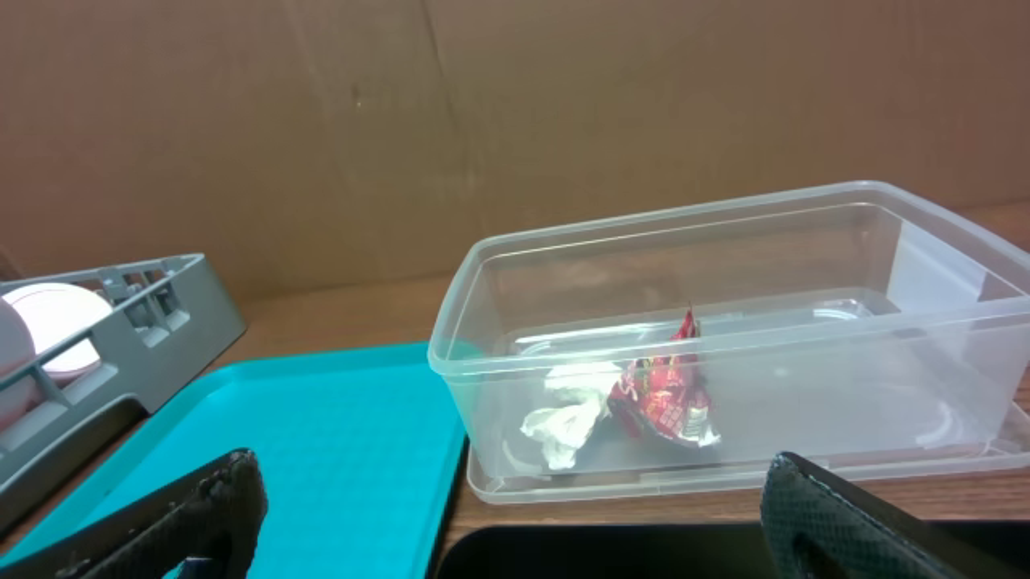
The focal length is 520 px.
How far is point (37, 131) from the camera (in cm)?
65.4
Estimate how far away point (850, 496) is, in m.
0.074
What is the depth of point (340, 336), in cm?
56.9
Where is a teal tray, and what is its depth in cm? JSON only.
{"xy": [345, 418], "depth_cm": 42.9}
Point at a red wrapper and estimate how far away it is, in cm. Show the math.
Location: (660, 401)
Endpoints: (616, 416), (705, 394)
Size in the image = √((705 − 616)² + (416 − 394)²) = 92 px
Actual size ≈ 4.9 cm
Distance = focal length × actual size ÷ size in the image = 520 × 4.9 ÷ 92 = 27.7 cm
